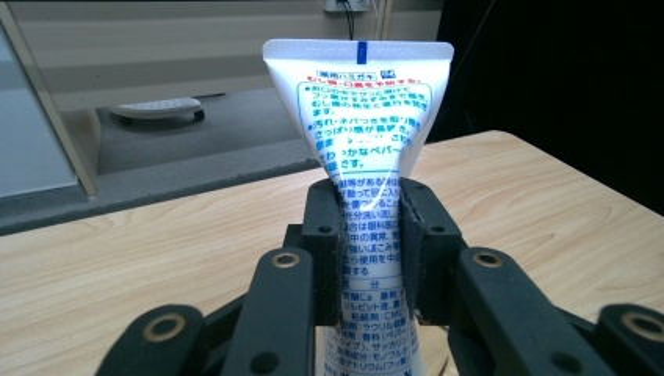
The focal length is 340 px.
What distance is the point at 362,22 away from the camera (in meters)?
1.39

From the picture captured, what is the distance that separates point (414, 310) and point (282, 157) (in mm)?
1553

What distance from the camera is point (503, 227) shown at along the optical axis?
12.53 inches

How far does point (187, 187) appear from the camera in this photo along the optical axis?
1377mm

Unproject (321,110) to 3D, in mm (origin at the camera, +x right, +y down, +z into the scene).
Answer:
(-3, -22, 97)

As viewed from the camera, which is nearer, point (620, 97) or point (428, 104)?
point (428, 104)

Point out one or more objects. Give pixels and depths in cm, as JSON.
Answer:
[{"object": "white toothpaste tube", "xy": [360, 118], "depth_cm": 9.6}]

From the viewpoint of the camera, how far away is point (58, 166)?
3.883 feet

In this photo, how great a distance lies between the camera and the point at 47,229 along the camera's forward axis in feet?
0.94

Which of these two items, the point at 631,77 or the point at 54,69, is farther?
the point at 54,69

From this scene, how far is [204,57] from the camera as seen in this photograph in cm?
120.9

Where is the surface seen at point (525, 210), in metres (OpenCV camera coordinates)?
(0.195, 0.023, 0.342)

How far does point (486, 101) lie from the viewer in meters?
1.32

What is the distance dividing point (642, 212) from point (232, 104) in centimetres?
201.2

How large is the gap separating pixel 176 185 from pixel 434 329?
1.36m

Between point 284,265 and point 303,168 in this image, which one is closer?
point 284,265

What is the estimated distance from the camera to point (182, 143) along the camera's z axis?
1652mm

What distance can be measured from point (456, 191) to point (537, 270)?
0.11 m
